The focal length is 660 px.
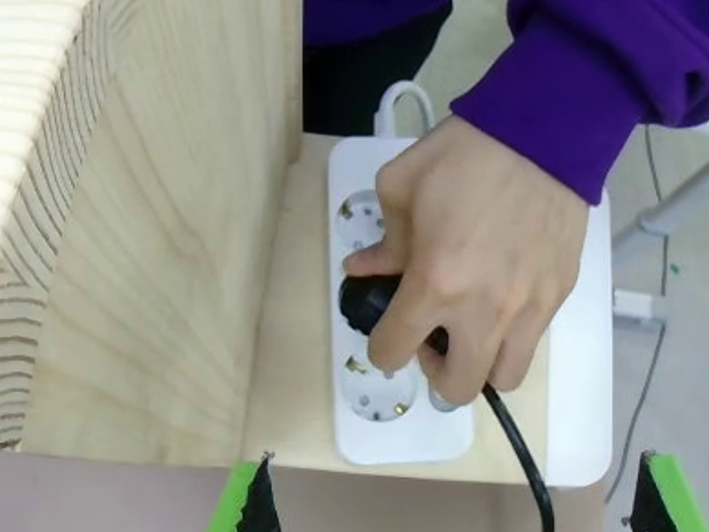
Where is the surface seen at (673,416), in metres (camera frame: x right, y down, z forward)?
(0.709, 0.337, 1.336)

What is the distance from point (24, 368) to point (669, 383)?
4.926ft

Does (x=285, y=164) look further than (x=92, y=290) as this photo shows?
Yes

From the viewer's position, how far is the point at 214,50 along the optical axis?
0.560 feet

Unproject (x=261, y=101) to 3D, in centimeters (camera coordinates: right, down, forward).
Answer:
(-3.8, -6.6, 26.0)

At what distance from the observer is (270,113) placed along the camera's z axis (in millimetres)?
292

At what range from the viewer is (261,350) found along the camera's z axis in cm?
36.6

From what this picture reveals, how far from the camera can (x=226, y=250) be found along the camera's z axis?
0.246 meters

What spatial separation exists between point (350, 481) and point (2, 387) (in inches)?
13.09

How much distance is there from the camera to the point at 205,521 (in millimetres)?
376

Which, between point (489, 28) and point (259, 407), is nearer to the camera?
point (259, 407)

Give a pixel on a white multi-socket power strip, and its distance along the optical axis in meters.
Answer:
[374, 414], 0.341 meters

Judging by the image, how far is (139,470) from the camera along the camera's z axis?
383 mm

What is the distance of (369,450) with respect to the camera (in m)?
0.340

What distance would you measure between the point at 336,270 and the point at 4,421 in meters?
0.280

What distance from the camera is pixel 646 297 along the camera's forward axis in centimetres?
140.6

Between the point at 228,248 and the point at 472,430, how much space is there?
182 millimetres

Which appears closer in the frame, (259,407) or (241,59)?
(241,59)

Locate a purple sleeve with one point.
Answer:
(657,4)
